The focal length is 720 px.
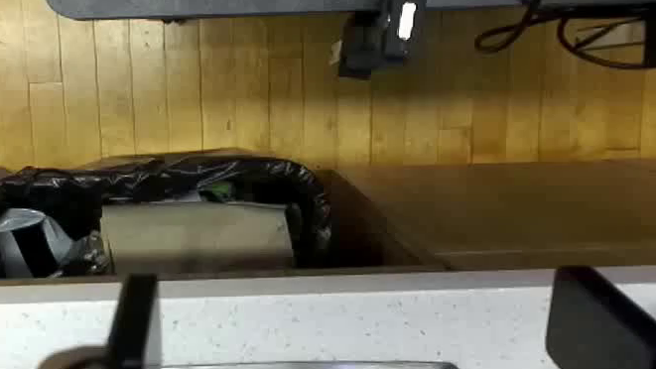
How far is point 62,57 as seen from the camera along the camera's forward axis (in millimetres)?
1194

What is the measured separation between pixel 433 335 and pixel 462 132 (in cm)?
93.1

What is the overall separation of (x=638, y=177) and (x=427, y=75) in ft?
1.220

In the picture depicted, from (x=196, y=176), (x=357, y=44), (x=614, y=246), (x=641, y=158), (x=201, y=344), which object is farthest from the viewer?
(x=641, y=158)

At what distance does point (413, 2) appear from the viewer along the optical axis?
0.391 metres

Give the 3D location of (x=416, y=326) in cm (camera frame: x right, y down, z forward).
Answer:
(4.9, 8.1, 42.0)

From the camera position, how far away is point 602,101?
53.29 inches

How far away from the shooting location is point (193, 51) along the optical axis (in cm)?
122.6

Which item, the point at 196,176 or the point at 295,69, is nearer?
the point at 196,176

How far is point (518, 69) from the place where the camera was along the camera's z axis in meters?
1.319

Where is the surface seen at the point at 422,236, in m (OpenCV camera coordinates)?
(0.086, 0.049, 0.698)

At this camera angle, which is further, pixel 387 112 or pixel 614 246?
pixel 387 112

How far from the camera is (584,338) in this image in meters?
0.151

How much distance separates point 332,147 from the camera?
128.8 cm

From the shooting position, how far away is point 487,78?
4.306 feet

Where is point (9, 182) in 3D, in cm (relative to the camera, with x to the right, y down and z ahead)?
(-33.2, -0.3, 71.8)

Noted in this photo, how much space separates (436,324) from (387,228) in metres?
0.342

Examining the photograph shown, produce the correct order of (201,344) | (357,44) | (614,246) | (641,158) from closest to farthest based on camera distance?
(201,344), (357,44), (614,246), (641,158)

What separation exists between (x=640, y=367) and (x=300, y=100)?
1.155 metres

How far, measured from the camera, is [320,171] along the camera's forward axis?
129.0 centimetres

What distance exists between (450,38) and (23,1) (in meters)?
0.725

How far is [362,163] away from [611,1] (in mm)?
862

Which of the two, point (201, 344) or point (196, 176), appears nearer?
point (201, 344)
